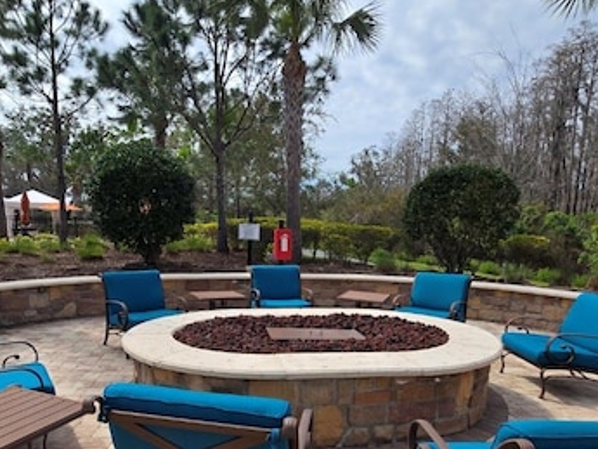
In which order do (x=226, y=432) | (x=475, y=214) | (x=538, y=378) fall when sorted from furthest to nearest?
(x=475, y=214)
(x=538, y=378)
(x=226, y=432)

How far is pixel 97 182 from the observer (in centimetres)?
860

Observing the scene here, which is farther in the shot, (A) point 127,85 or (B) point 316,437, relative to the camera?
(A) point 127,85

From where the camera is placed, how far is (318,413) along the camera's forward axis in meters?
3.15

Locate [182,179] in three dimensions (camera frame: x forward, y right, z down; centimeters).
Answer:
(891, -218, -79)

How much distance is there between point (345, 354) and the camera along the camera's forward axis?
11.8ft

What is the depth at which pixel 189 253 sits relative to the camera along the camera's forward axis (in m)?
10.8

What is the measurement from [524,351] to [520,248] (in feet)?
26.5

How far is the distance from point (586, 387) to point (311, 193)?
18.8 m

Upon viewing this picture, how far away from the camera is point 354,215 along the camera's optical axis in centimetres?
1664

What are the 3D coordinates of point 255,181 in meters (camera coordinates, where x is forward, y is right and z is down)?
(21.04, -1.96, -1.74)

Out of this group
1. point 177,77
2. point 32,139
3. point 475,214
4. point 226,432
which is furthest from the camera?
point 32,139

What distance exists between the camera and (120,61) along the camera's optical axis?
12363 millimetres

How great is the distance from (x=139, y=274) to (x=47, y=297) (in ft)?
6.88

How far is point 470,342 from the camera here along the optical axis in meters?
4.14

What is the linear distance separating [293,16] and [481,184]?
14.8 ft

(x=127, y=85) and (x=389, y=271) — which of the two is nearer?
(x=389, y=271)

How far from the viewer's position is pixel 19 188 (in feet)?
137

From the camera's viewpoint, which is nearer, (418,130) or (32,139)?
(32,139)

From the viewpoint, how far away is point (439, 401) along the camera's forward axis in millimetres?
3420

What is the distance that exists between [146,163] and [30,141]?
57.8 feet

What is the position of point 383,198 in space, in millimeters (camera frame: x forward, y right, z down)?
(16320, 2706, -735)

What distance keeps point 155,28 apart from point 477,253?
8.64 metres
